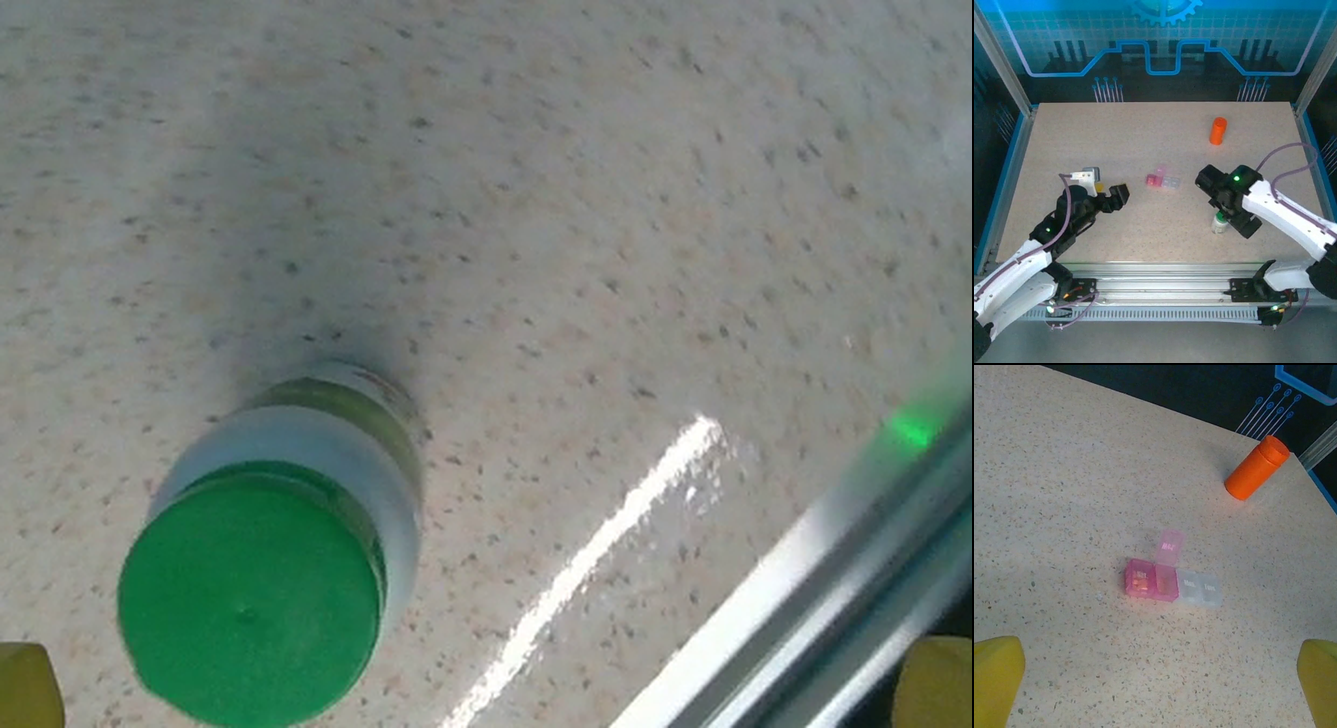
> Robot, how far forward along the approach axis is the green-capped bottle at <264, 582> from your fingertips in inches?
Counting only the direction the gripper points, the green-capped bottle at <264, 582> is ahead of the jaw tips by 1.1in.
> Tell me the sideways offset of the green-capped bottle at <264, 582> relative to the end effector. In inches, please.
The TCP must translate sideways to align with the green-capped bottle at <264, 582>, by 1.2in left.
